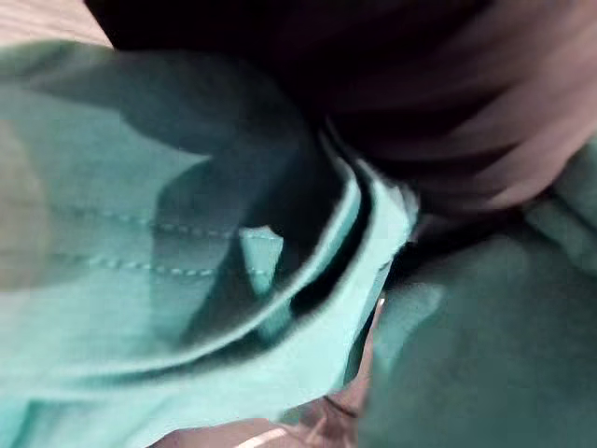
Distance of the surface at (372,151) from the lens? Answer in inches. 2.4 in
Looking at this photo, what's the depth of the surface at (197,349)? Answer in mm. 53 mm
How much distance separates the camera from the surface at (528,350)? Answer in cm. 8.2 cm
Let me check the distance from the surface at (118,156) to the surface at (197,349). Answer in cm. 3.7 cm
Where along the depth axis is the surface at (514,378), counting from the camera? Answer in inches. 3.2 in
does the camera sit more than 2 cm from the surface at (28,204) yes
